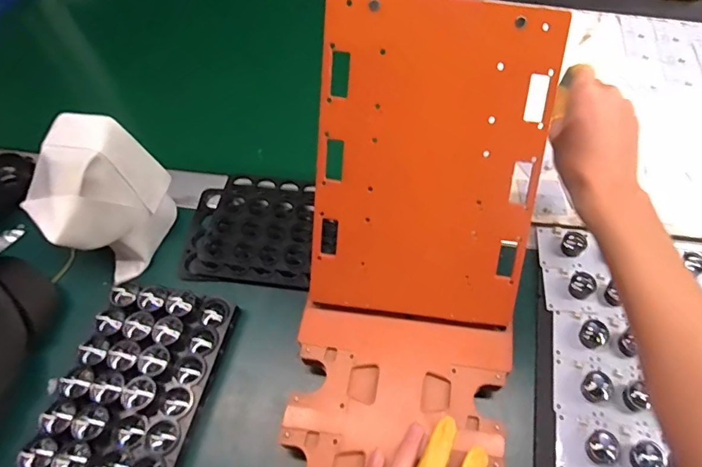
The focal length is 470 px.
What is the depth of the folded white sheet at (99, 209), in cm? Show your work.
Edge pixels: (40, 147), (169, 230)
Physical size ≈ 12.7 cm
Size in pixels = √((169 - 40)² + (230 - 147)²) = 153 px
Depth = focal length · physical size / size in pixels = 470 · 12.7 / 153 = 39.0 cm
